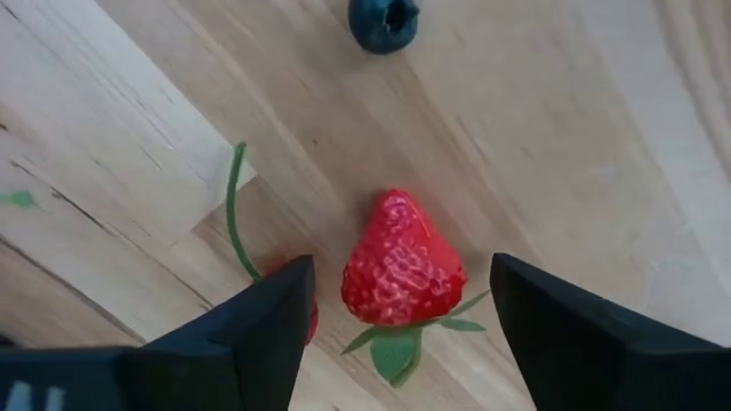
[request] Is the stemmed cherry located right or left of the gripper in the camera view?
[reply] Left
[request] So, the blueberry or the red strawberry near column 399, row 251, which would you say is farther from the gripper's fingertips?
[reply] The blueberry
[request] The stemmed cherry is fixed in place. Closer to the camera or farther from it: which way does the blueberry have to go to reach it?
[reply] Farther
